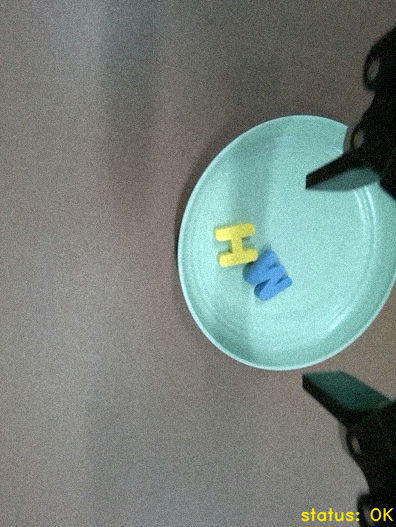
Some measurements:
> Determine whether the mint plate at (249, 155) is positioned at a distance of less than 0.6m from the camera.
Yes
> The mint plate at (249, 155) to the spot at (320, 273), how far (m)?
0.122m
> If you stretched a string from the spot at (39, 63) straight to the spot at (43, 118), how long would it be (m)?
0.033m
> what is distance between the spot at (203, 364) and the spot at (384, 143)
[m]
0.223m
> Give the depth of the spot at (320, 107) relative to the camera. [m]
0.261m
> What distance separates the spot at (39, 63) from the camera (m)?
0.202m
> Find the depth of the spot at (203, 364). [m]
0.272m
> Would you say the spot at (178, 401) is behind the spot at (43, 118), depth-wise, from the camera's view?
Yes
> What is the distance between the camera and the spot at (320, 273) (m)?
0.283m
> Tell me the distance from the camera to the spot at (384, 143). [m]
0.092m
